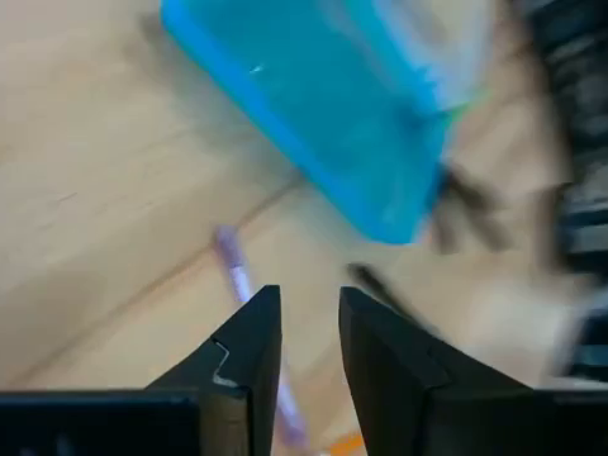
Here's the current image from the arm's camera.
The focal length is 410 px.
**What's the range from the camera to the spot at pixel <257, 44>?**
0.224 m

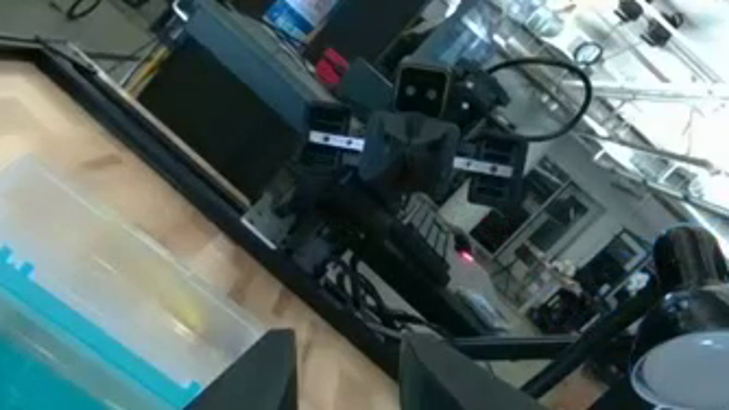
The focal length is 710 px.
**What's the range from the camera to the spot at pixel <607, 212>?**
3.620 m

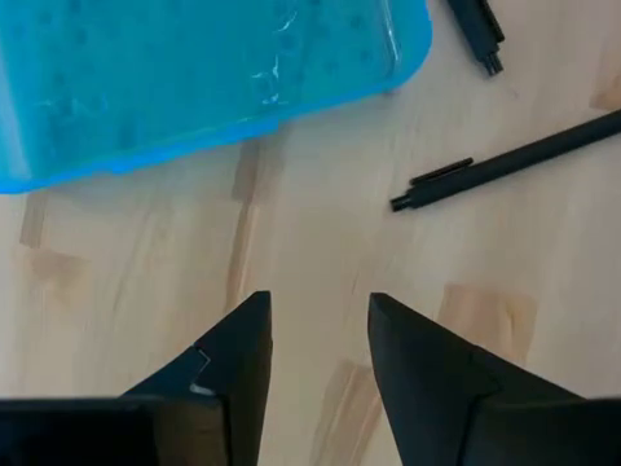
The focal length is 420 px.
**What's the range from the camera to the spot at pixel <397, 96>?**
0.204 m

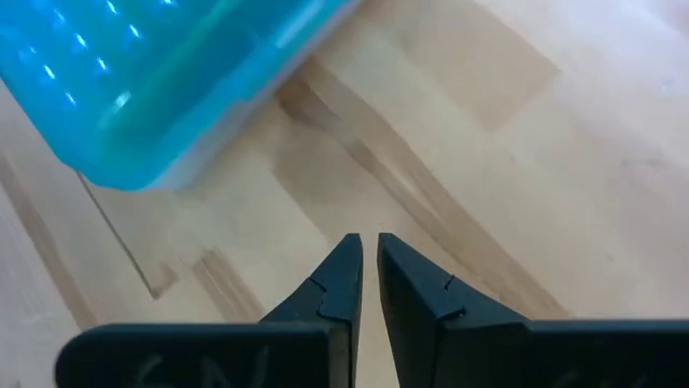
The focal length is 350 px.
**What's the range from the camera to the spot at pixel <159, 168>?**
0.154 m

